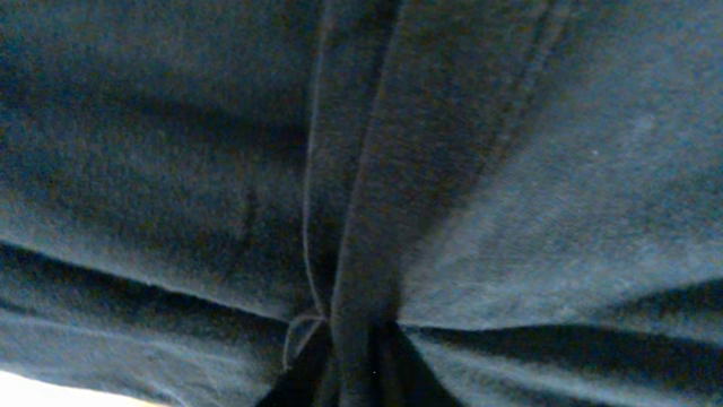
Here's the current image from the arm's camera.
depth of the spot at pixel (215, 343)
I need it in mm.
approximately 117 millimetres
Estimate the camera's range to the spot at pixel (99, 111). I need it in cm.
approximately 8.8 centimetres
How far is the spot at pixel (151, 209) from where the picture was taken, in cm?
approximately 9.6 centimetres
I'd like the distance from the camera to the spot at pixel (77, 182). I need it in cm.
approximately 9.6 centimetres
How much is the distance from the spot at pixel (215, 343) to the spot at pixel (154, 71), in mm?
approximately 82 millimetres
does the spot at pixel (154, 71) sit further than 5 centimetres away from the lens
yep
